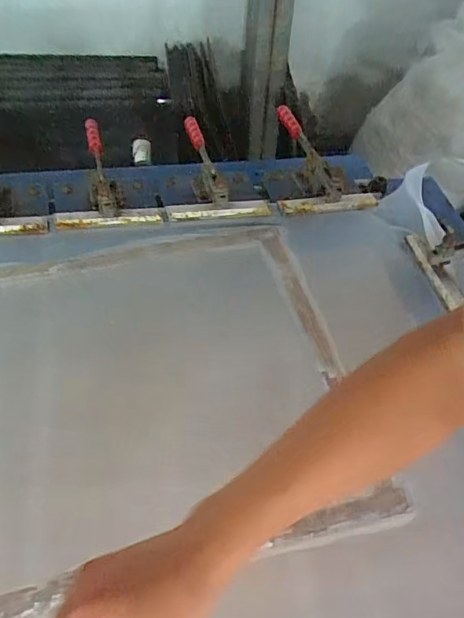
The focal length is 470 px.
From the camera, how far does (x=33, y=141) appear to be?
4.896 feet

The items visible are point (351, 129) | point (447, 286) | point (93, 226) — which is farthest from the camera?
point (351, 129)

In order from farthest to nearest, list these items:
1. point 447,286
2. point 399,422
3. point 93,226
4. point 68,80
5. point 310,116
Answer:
point 310,116 > point 68,80 > point 93,226 > point 447,286 > point 399,422

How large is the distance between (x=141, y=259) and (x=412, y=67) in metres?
1.533

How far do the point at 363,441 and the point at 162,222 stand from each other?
1.487 ft

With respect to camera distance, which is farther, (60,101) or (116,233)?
(60,101)

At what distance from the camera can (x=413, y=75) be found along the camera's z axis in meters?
1.681

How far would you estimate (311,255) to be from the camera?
659 mm

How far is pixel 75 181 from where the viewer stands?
722 millimetres

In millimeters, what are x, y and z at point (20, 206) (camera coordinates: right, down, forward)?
(-327, -158, 719)

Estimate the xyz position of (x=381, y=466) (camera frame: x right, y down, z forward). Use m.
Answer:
(0.099, 0.105, 0.310)

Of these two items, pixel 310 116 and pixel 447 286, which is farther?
pixel 310 116

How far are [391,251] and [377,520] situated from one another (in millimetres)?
398

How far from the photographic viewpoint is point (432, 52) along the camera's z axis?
1644 mm

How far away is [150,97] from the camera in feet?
4.659

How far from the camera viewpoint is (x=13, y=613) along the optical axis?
14.82 inches

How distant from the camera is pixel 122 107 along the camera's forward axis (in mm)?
1426

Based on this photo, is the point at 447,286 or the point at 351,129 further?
the point at 351,129

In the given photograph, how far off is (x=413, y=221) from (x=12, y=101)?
4.152 ft

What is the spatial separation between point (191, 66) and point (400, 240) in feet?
3.827

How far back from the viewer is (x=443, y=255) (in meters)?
0.592

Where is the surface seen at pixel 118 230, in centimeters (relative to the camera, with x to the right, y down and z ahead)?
(-15.9, -10.9, 65.2)

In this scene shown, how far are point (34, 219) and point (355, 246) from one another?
454mm
